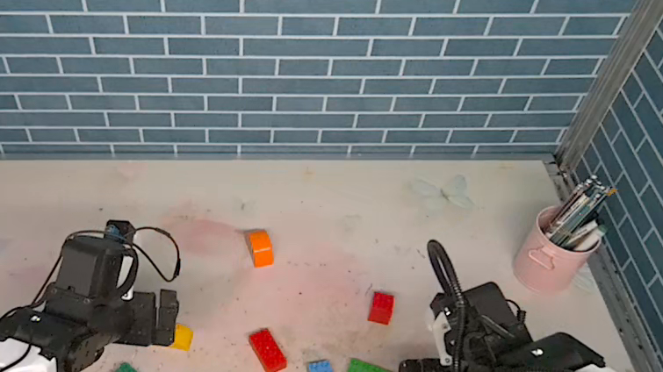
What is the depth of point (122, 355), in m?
0.973
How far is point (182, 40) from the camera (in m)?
1.077
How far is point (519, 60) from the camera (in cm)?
111.5
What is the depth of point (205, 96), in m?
1.164
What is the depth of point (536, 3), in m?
1.027
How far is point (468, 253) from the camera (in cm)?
110.5
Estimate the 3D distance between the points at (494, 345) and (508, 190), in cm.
64.8
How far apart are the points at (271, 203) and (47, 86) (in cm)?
44.9
